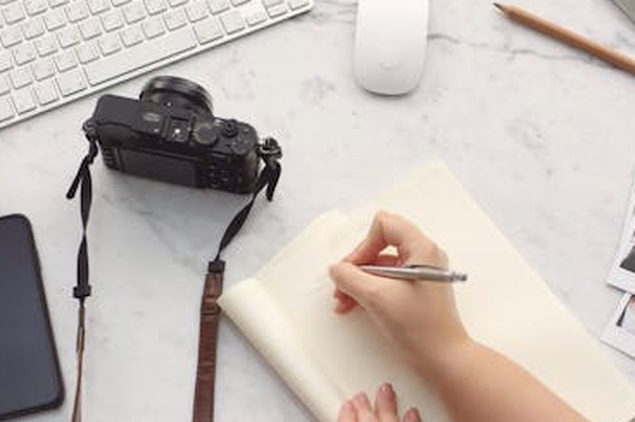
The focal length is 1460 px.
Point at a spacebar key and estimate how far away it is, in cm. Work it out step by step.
Location: (140, 55)
Opposite edges: (87, 76), (192, 35)
Size in the image = sqrt((192 - 87)^2 + (76 - 35)^2) = 113 px
Physical size: about 8.7 cm
Depth = focal length * physical size / size in the image = 1460 * 8.7 / 113 = 112.4 cm
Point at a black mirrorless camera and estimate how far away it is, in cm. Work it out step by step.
Location: (178, 138)
Opposite edges: (94, 114), (278, 157)
Size in the image = sqrt((278 - 94)^2 + (157 - 114)^2) = 189 px
Physical size: about 13.7 cm
Depth = focal length * physical size / size in the image = 1460 * 13.7 / 189 = 105.8 cm
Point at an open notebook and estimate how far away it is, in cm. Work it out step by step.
Location: (482, 307)
Opposite edges: (233, 286), (634, 390)
Size in the image = sqrt((634 - 233)^2 + (390 - 286)^2) = 414 px
Physical size: about 30.4 cm
Depth = focal length * physical size / size in the image = 1460 * 30.4 / 414 = 107.2 cm
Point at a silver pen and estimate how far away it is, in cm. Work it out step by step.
Location: (416, 273)
Opposite edges: (361, 269), (466, 276)
Size in the image = sqrt((466 - 361)^2 + (276 - 269)^2) = 105 px
Physical size: about 7.3 cm
Depth = focal length * physical size / size in the image = 1460 * 7.3 / 105 = 101.5 cm
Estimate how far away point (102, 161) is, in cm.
110.9
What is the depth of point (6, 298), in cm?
107.2
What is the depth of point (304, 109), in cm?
113.0
